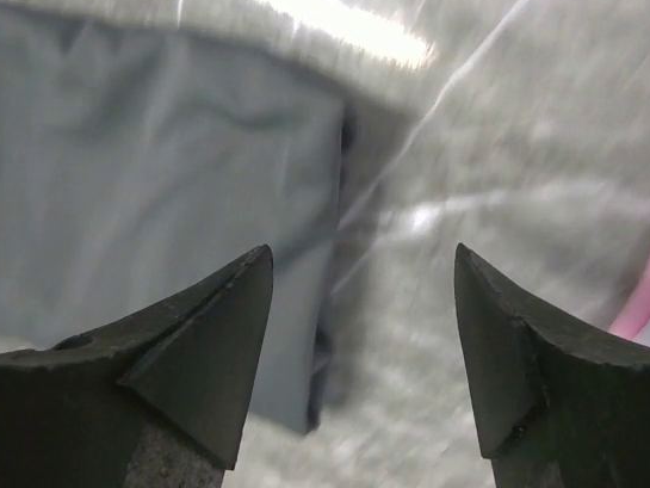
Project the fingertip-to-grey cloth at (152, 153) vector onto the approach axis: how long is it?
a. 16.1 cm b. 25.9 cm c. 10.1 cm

c. 10.1 cm

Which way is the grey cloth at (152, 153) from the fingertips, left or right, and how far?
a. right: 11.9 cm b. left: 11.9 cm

b. left: 11.9 cm

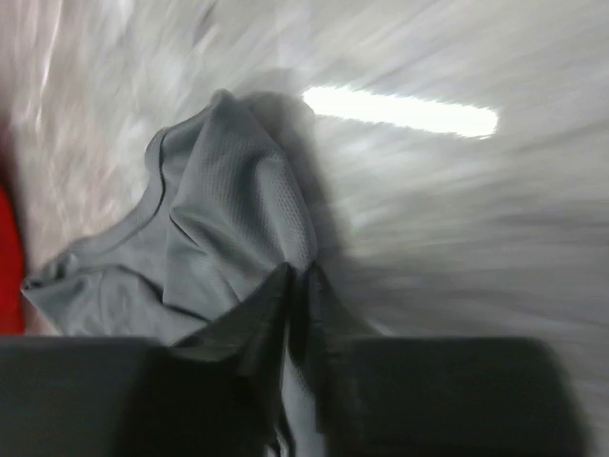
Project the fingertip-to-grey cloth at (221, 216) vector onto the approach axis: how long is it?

1.9 cm

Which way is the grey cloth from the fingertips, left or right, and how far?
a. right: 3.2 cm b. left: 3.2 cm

b. left: 3.2 cm

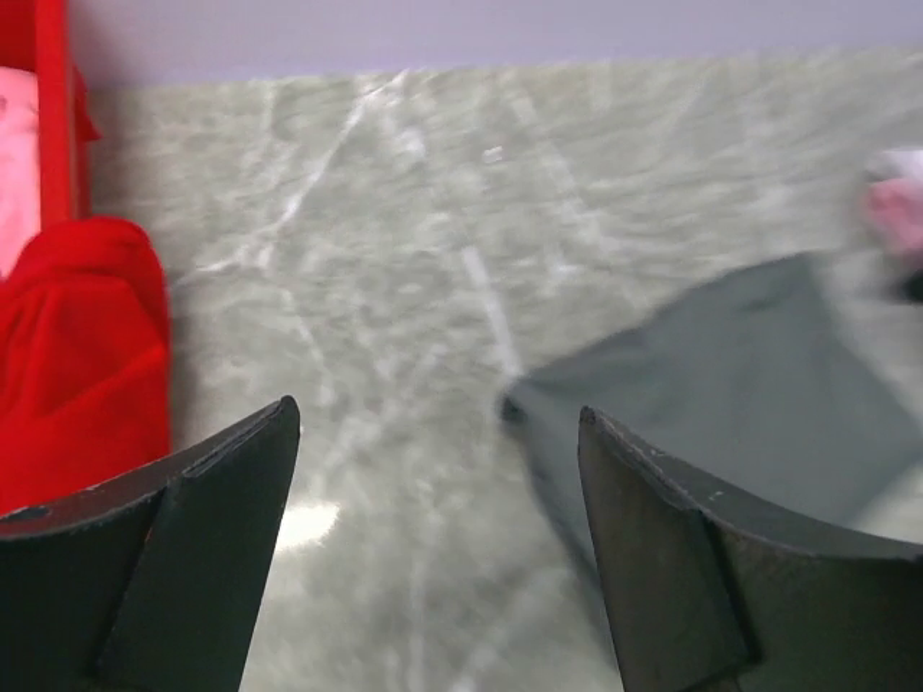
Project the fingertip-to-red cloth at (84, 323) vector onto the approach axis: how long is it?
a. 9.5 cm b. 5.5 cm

a. 9.5 cm

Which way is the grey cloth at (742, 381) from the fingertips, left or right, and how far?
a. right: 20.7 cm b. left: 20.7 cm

a. right: 20.7 cm

